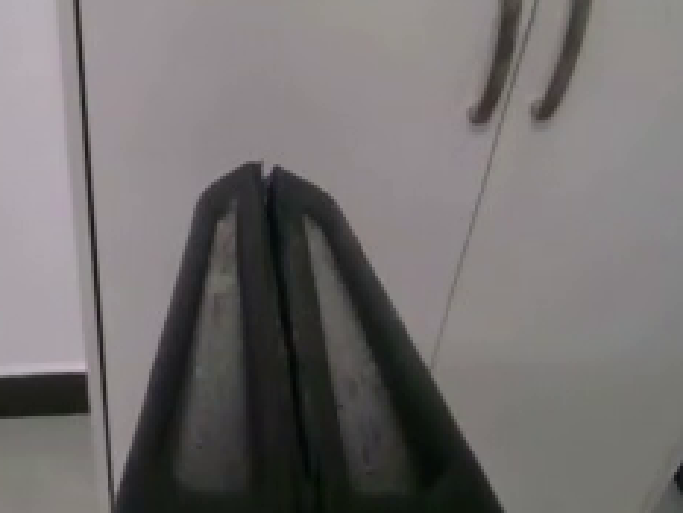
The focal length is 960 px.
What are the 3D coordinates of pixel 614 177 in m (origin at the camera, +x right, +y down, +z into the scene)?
(0.191, -0.058, 0.728)

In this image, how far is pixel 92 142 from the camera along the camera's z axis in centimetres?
58.3

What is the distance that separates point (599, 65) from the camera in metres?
0.65

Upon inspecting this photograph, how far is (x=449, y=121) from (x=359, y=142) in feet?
0.20

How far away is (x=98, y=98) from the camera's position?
0.56 metres

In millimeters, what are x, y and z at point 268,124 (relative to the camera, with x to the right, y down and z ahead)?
(-49, -85, 615)

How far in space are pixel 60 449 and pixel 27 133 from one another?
472mm

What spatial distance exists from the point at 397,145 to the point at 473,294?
0.590 feet

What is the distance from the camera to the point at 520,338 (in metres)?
0.84

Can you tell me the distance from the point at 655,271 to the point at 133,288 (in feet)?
1.37

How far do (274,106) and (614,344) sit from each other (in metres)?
0.41

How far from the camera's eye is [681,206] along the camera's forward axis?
2.500ft

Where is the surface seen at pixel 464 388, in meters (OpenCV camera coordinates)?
(0.104, 0.116, 0.874)

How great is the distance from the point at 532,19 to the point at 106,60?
0.863ft

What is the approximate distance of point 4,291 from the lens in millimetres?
1104

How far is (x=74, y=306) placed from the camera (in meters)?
1.14

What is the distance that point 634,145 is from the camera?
2.323 ft

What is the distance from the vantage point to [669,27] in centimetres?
64.2
